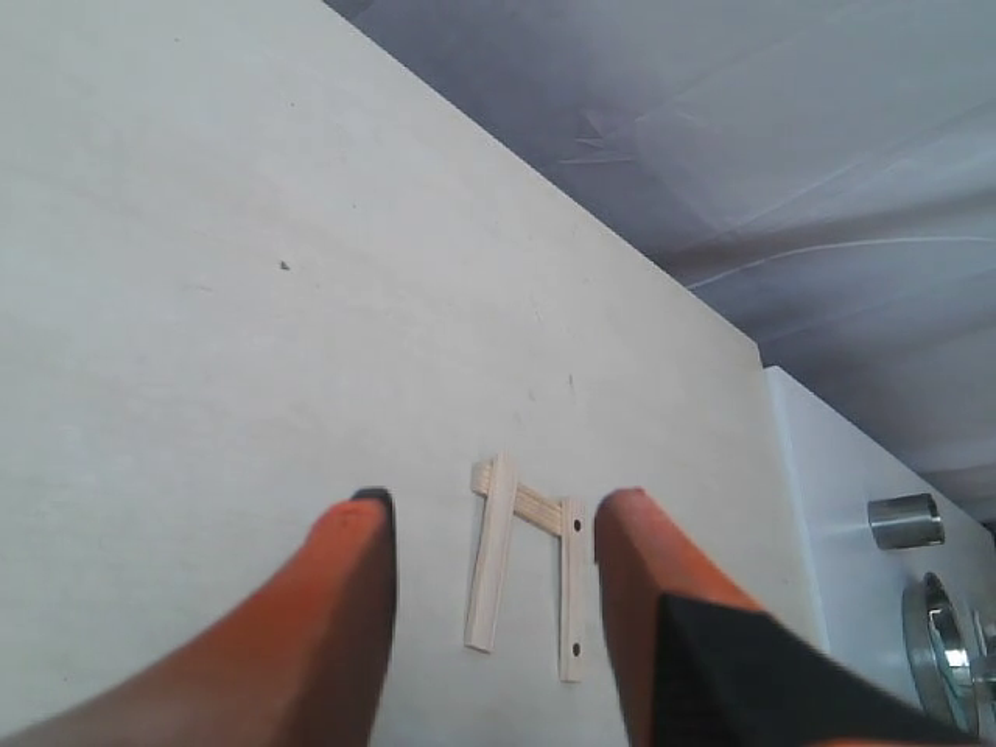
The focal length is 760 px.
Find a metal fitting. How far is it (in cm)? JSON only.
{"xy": [908, 522], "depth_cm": 110.6}
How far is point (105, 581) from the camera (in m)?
0.280
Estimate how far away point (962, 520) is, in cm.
182.7
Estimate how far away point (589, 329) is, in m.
0.644
